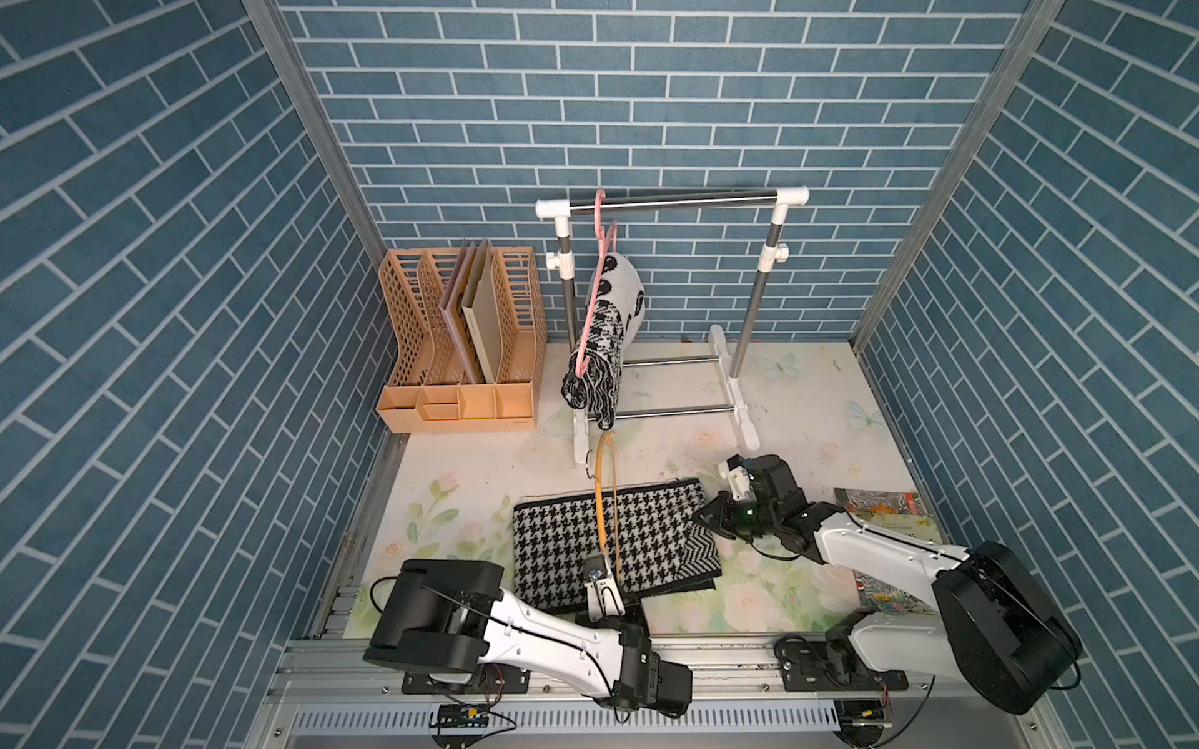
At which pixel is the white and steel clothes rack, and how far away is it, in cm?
(562, 265), 79.8 cm
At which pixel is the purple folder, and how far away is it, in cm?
(462, 259), 95.9 cm
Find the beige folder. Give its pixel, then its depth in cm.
(483, 319), 89.2 cm
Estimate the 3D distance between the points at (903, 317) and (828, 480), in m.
0.439
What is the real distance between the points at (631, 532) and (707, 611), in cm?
19.1
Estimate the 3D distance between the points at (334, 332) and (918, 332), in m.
1.239
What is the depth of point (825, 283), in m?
1.136
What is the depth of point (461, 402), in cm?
102.7
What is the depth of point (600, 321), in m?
0.807
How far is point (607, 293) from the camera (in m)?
0.862
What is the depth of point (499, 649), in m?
0.425
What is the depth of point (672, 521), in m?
0.870
